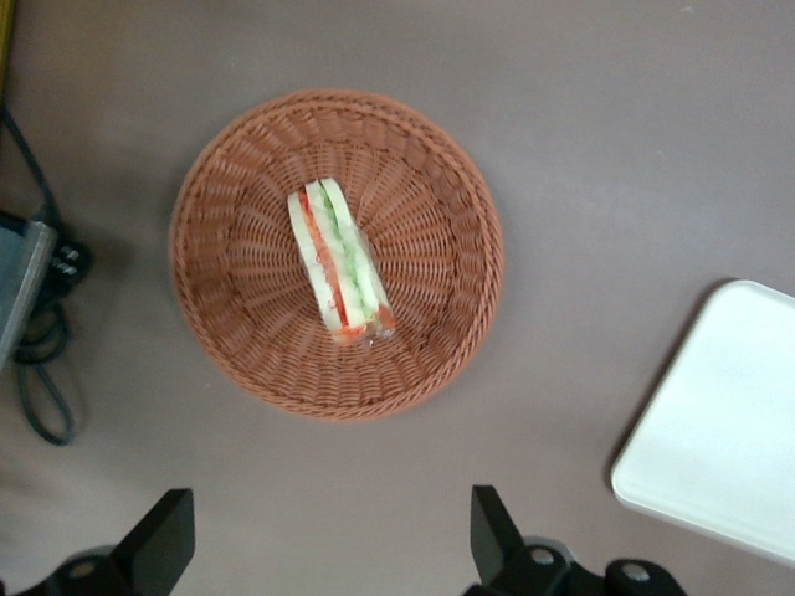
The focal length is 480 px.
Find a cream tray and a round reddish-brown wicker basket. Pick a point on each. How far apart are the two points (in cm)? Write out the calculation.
Cream tray: pixel (727, 435), depth ≈ 51.1 cm
Round reddish-brown wicker basket: pixel (237, 211), depth ≈ 45.2 cm
Offset across the image ≈ 55.1 cm
Depth offset = 51.1 - 45.2 = 5.9 cm
Distance = √(offset across the image² + depth offset²) = √(55.1² + 5.9²) = 55.4 cm
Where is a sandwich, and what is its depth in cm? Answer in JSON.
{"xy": [338, 275], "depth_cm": 37.2}
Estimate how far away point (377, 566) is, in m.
0.56
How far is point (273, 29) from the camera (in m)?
0.43
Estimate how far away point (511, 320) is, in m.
0.49
